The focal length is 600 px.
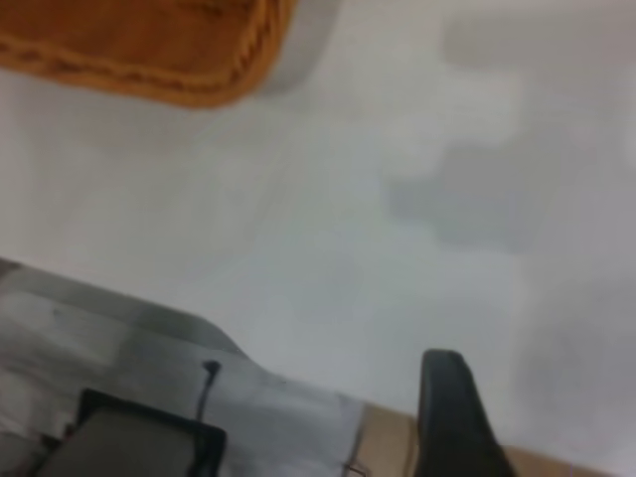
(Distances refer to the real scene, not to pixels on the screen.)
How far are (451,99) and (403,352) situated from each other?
0.151m

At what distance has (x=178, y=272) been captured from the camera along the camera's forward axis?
376 millimetres

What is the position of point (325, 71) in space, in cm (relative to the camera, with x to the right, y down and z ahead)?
(0.7, -9.3, 32.5)

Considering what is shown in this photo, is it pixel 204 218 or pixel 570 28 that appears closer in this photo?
pixel 570 28

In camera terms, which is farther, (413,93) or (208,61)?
(413,93)

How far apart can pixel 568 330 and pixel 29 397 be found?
0.656 meters

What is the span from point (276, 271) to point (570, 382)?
0.185m

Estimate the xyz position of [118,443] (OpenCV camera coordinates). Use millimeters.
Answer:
(-221, 229, 697)

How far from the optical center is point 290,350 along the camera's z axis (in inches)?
14.99

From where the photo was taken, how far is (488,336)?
0.357m

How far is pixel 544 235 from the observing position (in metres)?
0.334

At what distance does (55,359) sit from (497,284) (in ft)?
1.893

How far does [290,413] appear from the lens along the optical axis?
70.5 cm

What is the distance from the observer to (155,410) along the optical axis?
73.1 centimetres

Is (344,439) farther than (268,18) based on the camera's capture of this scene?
Yes

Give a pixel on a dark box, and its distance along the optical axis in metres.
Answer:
(139, 442), 0.699 metres

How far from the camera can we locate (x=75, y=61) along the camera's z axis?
25.3 cm

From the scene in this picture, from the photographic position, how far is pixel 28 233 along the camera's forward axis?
0.383 metres
